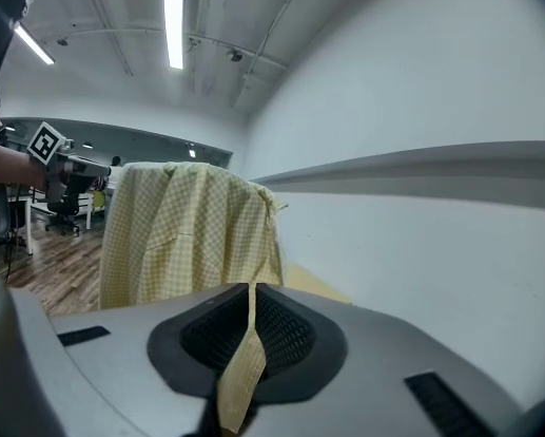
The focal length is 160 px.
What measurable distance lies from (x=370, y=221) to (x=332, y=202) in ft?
1.043

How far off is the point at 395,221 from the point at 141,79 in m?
4.549

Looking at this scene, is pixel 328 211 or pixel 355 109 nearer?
pixel 355 109

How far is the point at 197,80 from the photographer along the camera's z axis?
2183 millimetres

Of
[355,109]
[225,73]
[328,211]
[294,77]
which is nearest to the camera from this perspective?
[355,109]

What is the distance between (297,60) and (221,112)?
6.810ft

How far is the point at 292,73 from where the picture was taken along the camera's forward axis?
1473mm

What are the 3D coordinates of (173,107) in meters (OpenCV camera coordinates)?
(-1.992, -2.267, 2.450)

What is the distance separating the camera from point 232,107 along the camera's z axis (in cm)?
284.6

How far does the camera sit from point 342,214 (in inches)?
38.77

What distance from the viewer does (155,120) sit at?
2.365 meters

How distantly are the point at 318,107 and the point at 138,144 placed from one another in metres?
6.392

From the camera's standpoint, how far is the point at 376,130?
646mm

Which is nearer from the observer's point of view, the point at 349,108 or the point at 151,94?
the point at 349,108

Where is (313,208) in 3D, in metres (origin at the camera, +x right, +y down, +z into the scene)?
(0.323, -0.077, 1.243)

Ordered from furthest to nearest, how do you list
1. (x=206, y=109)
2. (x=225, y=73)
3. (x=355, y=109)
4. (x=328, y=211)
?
1. (x=206, y=109)
2. (x=225, y=73)
3. (x=328, y=211)
4. (x=355, y=109)

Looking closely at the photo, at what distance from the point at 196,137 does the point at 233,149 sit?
0.806 meters

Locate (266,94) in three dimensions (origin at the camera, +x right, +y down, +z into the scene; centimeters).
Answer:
(-6.7, -205.6, 222.3)

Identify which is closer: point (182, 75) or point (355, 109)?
point (355, 109)

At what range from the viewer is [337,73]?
2.817 feet

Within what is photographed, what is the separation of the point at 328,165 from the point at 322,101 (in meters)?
0.540

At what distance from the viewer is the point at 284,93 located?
5.330ft

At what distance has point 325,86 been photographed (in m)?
0.987
